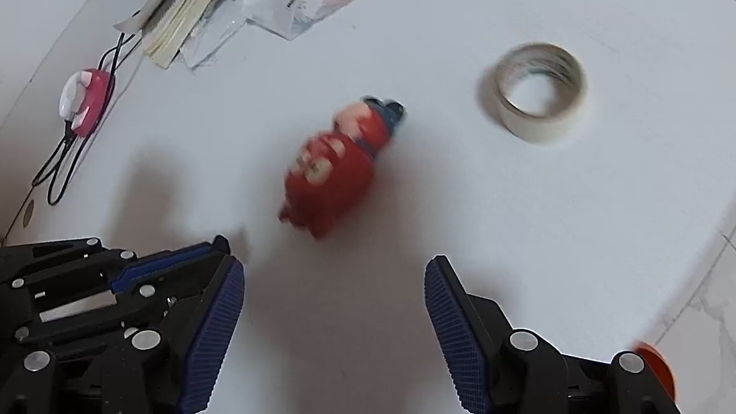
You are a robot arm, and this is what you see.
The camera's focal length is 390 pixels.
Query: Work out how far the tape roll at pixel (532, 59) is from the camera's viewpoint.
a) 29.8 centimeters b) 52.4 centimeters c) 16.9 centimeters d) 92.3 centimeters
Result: c) 16.9 centimeters
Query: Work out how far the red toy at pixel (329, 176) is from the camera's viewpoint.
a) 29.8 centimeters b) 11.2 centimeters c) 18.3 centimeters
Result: c) 18.3 centimeters
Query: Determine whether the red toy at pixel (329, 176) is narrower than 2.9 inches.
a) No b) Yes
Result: b) Yes
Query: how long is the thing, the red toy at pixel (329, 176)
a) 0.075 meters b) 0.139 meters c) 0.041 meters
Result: a) 0.075 meters
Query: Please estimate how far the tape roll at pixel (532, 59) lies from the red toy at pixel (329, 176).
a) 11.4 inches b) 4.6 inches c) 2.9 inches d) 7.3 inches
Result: b) 4.6 inches
